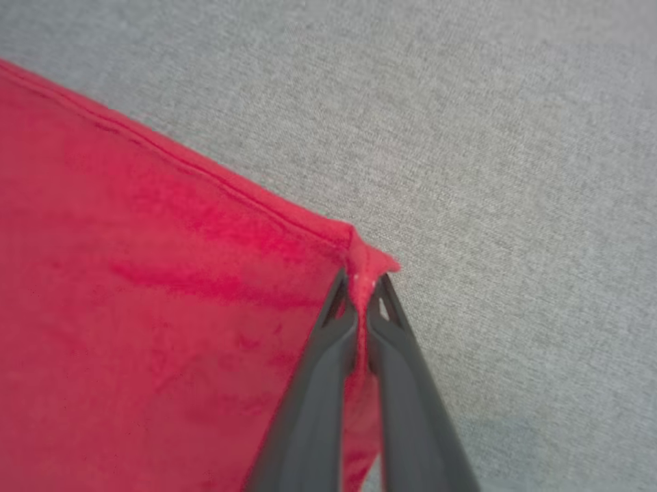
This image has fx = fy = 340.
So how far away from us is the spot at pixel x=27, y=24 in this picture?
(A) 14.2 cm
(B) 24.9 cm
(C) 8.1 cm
(A)
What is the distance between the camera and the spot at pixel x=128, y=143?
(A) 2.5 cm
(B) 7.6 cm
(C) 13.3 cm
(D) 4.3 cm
(C)
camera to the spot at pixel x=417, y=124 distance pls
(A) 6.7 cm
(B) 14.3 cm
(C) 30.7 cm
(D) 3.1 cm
(B)
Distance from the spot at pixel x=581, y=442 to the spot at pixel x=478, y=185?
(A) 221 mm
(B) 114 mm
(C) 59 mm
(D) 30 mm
(B)
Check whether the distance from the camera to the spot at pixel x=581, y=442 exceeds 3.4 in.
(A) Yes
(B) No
(A)
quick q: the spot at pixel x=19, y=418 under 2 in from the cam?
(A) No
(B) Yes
(A)
